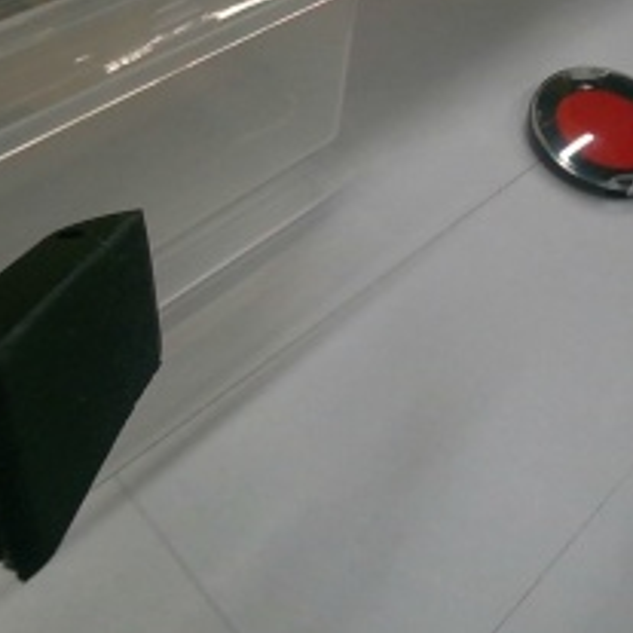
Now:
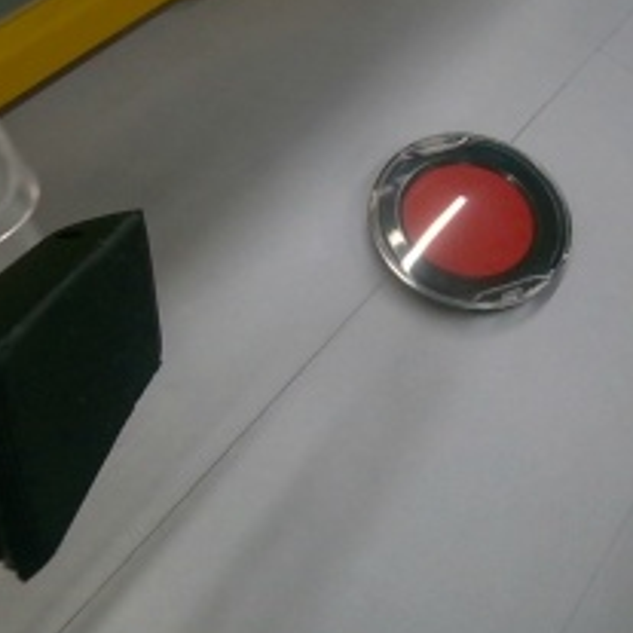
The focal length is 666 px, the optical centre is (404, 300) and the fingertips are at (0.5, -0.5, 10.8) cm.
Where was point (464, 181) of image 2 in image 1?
[604, 102]
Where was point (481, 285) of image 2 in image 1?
[617, 172]
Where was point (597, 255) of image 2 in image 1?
out of view
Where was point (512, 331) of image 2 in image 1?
out of view
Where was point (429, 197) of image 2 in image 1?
[577, 109]
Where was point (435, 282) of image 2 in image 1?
[580, 166]
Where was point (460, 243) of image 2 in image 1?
[600, 143]
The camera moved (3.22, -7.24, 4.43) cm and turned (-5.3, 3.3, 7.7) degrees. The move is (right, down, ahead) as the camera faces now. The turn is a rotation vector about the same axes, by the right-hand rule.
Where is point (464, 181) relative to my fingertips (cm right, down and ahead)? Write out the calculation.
Same point in image 1: (604, 102)
Lens distortion: small
Corrected for the turn = (604, 102) rotated by (5.3, -3.3, -7.7) degrees = (536, 13)
Disparity in y = 13 - 181 = -168 px
Pixels from centre = 13 - 300 = -287 px
Depth = (focal length * move down - pixels from centre * move ahead) / disparity = (666 * (-7.24) - (-287) * 4.43) / (-168) = (-4821.84 - (-1271.41)) / (-168) = -3550.43 / (-168) = 21.1 cm
Right of the camera = (x - centre x) * depth / focal length = (464 - 404) * 21.1 / 666 = 1.9 cm
Down from the camera = (y - centre y) * depth / focal length = (181 - 300) * 21.1 / 666 = -3.8 cm
Offset = (right, down, depth) - fingertips = (1.9, -3.8, 21.1) - (0.5, -0.5, 10.8) = (1.4, -3.3, 10.3) cm
Between the fingers? no
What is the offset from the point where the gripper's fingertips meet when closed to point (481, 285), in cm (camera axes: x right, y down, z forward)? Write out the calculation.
Same point in image 1: (617, 172)
Lens distortion: small
Corrected for the turn = (617, 172) rotated by (5.3, -3.3, -7.7) degrees = (557, 84)
Disparity in y = 84 - 285 = -201 px
Pixels from centre = 84 - 300 = -216 px
Depth = (focal length * move down - pixels from centre * move ahead) / disparity = (666 * (-7.24) - (-216) * 4.43) / (-201) = (-4821.84 - (-956.88)) / (-201) = -3864.96 / (-201) = 19.2 cm
Right of the camera = (x - centre x) * depth / focal length = (481 - 404) * 19.2 / 666 = 2.2 cm
Down from the camera = (y - centre y) * depth / focal length = (285 - 300) * 19.2 / 666 = -0.4 cm
Offset = (right, down, depth) - fingertips = (2.2, -0.4, 19.2) - (0.5, -0.5, 10.8) = (1.7, 0.1, 8.4) cm
Between the fingers? no
